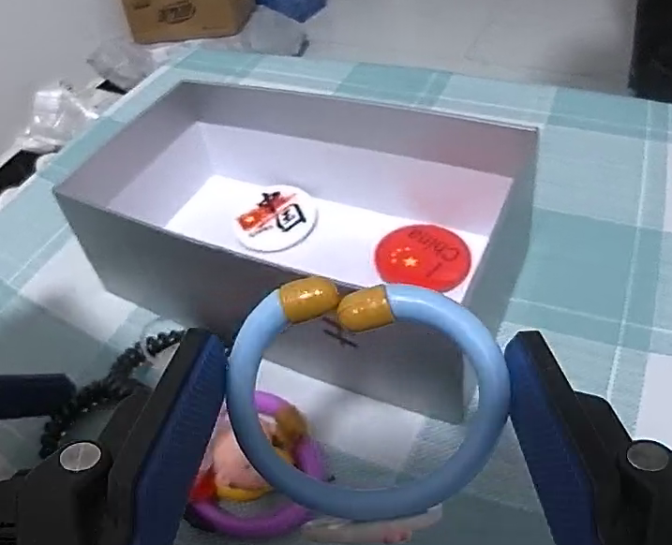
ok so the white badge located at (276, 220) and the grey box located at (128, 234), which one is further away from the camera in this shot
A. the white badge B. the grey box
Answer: A. the white badge
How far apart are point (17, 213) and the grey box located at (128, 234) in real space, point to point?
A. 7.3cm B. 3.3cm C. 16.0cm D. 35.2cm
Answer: C. 16.0cm
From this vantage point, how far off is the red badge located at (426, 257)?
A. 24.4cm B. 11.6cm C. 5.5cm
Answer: A. 24.4cm
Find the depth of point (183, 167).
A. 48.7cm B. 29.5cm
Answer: B. 29.5cm
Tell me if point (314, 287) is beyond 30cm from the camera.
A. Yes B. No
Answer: B. No
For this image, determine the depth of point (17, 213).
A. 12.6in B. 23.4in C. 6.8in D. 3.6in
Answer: A. 12.6in
